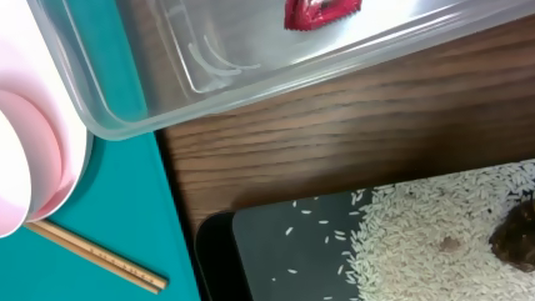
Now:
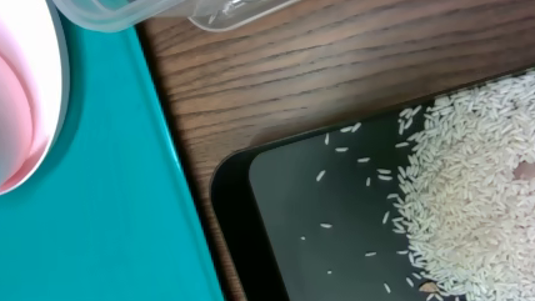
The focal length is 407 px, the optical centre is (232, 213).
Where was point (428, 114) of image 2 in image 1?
[374, 191]
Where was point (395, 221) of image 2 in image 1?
[348, 273]
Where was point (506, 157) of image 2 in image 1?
[435, 233]
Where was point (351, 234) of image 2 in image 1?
[312, 280]
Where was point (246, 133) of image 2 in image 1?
[232, 190]
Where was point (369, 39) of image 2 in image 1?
[330, 128]
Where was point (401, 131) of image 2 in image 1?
[354, 202]
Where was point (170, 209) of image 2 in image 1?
[168, 244]
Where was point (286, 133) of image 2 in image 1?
[263, 193]
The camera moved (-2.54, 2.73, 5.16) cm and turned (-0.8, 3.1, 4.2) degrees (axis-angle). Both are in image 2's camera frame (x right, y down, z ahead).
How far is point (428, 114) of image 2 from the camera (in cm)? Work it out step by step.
In image 1: (374, 191)
Lens distortion: small
With the camera's turn undone = (374, 191) rotated by (0.8, -3.1, -4.2) degrees = (348, 176)
Parallax in x = 348 - 428 = -80 px
Pixels from centre = 348 - 232 = 116 px
Depth = (focal length · move right - pixels from centre · move ahead) / parallax = (407 · (-2.54) - 116 · 5.16) / (-80) = (-1033.78 - 598.56) / (-80) = -1632.34 / (-80) = 20.4 cm
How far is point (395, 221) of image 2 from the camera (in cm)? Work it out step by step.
In image 1: (348, 273)
Lens distortion: small
With the camera's turn undone = (348, 273) rotated by (0.8, -3.1, -4.2) degrees = (328, 259)
Parallax in x = 328 - 395 = -67 px
Pixels from centre = 328 - 232 = 96 px
Depth = (focal length · move right - pixels from centre · move ahead) / parallax = (407 · (-2.54) - 96 · 5.16) / (-67) = (-1033.78 - 495.36) / (-67) = -1529.14 / (-67) = 22.8 cm
